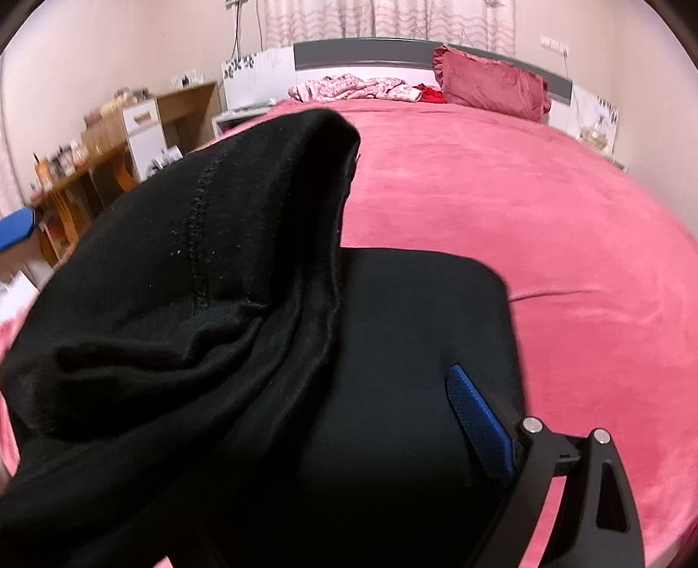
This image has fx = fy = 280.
**Question:** Along the viewing direction, how far away is the dark pink pillow at (494, 81)? No need to be exact. Write numbers in words.
**Answer:** one hundred fourteen centimetres

**Question:** The crumpled patterned cloth at (358, 87) is how far from the dark pink pillow at (494, 81)? No need to be exact. Write numbers in words.
**Answer:** eighty-one centimetres

**Question:** Give the depth of the crumpled patterned cloth at (358, 87) relative to the camera. No need to be exact. Write numbers in words.
**Answer:** one hundred twenty-one centimetres

**Question:** Say the depth of the spot at (550, 165). No need to be exact. Write numbers in words.
**Answer:** forty-six centimetres

